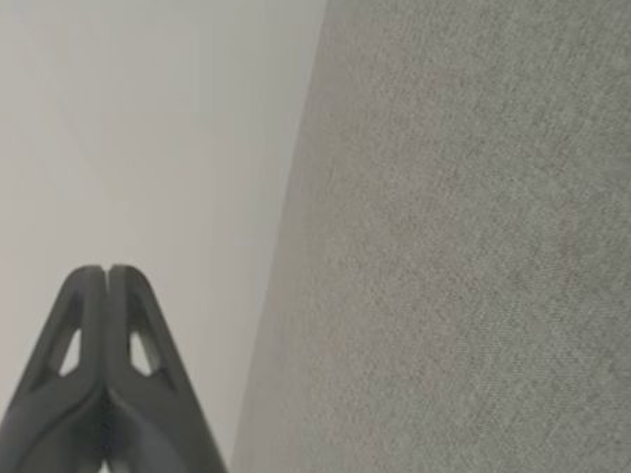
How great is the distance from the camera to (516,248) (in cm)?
22.1

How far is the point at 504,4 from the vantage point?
0.224m

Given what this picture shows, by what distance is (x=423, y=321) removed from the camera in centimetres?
27.1

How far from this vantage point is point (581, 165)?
7.78 inches

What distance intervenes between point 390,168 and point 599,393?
0.126m

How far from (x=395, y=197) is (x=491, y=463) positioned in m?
0.102

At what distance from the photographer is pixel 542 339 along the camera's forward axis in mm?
214

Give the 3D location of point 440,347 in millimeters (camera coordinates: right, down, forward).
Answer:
(40, 37, 261)

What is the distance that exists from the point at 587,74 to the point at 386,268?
124 mm

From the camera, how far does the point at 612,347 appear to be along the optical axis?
0.192 meters

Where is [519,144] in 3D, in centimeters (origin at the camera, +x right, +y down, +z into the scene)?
(5.6, -2.7, 21.9)

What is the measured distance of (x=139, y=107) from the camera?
525mm

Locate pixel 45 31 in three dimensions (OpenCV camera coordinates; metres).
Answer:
(-0.195, -0.152, 0.470)

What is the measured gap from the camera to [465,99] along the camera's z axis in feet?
0.799

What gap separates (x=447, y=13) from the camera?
10.08 inches
